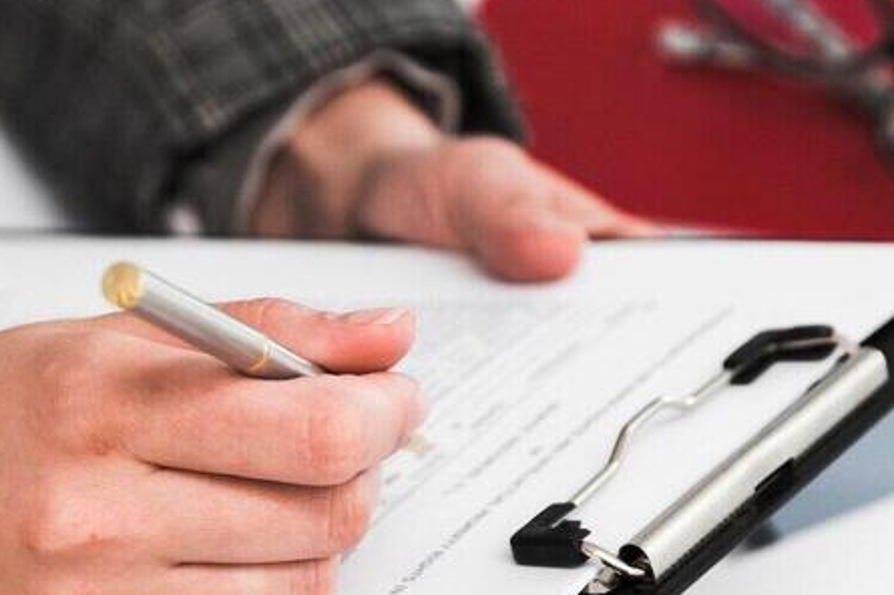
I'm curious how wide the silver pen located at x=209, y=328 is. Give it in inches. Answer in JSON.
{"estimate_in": 0.3}
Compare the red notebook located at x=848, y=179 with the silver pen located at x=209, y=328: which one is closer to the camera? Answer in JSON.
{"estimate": "silver pen"}
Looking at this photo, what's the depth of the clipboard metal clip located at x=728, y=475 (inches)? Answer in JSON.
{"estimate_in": 26.9}
